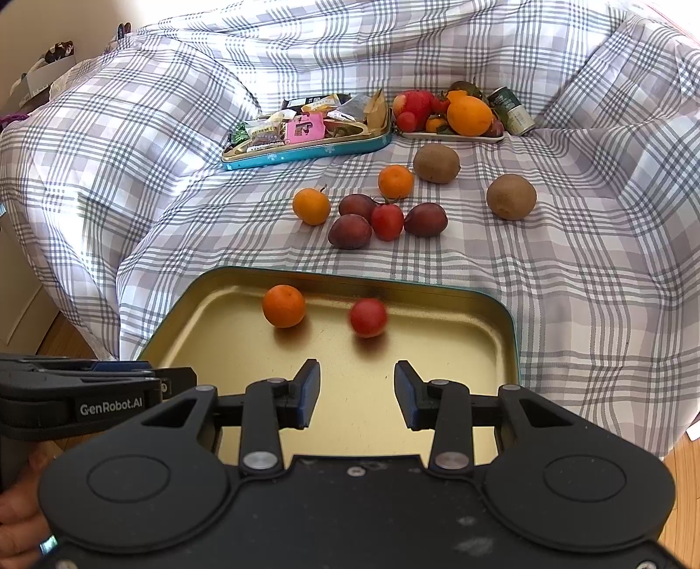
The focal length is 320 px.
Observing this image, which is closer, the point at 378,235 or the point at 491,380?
the point at 491,380

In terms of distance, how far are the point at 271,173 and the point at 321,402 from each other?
38.1 cm

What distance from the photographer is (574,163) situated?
15.47 inches

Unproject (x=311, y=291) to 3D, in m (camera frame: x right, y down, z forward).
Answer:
(-0.045, 0.005, 0.311)

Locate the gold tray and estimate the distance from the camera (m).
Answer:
(357, 398), 0.246 m

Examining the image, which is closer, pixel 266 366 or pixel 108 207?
pixel 266 366

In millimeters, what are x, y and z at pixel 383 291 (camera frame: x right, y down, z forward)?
(23, 4, 293)

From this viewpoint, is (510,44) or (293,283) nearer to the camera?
(293,283)

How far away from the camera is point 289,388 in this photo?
0.099 metres

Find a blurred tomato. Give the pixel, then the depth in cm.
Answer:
(367,318), 26.2 cm

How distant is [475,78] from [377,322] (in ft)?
1.750

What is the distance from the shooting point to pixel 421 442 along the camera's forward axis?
0.215m

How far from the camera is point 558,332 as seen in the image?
24.1 cm

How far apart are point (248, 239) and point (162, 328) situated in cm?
15.5

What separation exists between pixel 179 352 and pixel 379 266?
0.215 m

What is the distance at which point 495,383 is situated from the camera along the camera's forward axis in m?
0.237

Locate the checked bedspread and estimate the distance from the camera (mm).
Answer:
(568, 272), 271 mm

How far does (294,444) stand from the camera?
223mm

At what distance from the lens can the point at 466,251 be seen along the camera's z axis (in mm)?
311

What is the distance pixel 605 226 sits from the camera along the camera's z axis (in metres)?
0.300
